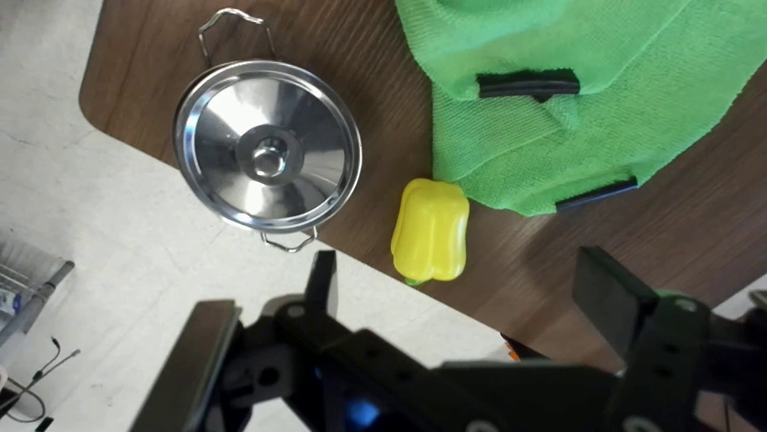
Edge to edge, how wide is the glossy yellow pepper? ~0.044 m
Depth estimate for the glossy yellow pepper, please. ~0.252 m
